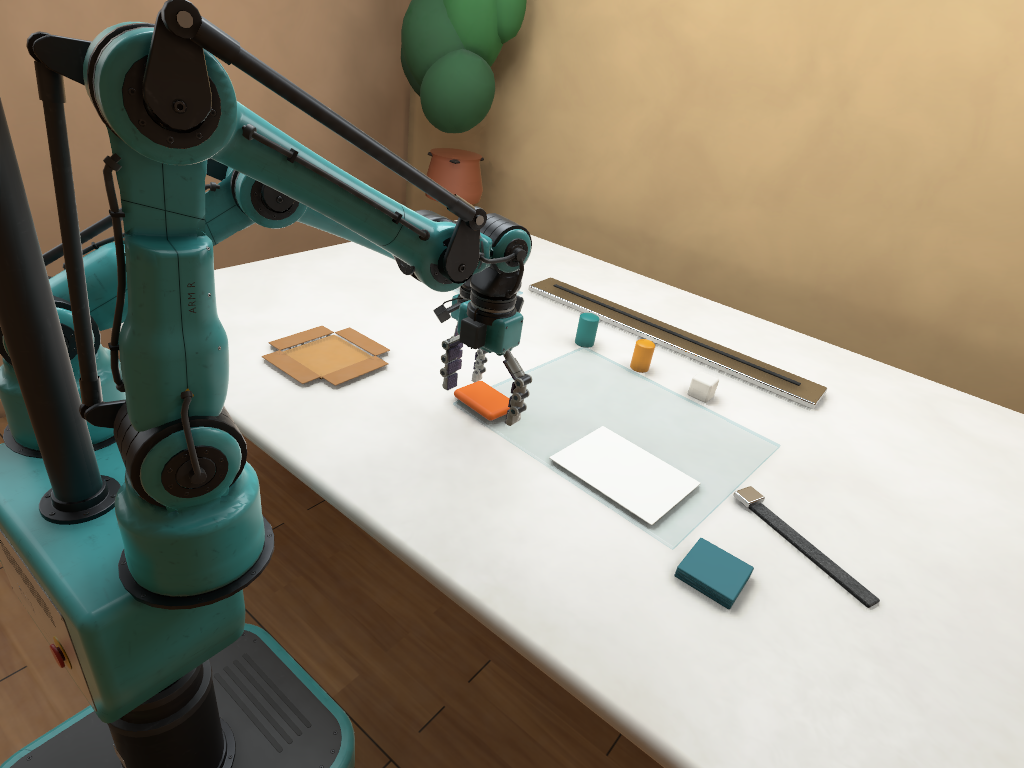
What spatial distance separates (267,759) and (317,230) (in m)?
2.44

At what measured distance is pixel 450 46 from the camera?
2.48 m

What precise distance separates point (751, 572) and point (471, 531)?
18.90 inches

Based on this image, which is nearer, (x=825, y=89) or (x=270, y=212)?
(x=270, y=212)

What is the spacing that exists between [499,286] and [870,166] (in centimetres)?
181.2

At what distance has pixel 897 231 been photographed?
6.728 feet

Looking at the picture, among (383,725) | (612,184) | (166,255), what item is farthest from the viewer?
(612,184)

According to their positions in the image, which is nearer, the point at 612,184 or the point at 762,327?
the point at 762,327

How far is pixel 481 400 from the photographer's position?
4.528ft

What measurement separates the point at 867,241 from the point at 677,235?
69.1cm

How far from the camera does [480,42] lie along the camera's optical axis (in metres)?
2.49

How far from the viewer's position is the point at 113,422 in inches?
26.74

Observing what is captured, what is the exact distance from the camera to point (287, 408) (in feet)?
4.30

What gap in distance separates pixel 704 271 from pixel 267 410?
184.8 centimetres

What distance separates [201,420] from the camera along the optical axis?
0.63 m

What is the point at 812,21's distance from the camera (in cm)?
200.4

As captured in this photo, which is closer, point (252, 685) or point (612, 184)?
point (252, 685)

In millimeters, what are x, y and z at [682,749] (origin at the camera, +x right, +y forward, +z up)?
(218, 788, -467)

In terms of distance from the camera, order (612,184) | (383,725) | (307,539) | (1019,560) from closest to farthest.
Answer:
(1019,560), (383,725), (307,539), (612,184)

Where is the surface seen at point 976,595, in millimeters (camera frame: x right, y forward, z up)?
(826, 1096, -376)

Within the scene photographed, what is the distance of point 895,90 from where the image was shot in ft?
6.33

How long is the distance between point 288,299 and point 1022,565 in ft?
5.96

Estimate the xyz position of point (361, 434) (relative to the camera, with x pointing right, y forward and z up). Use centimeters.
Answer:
(-30.9, 126.6, -10.4)
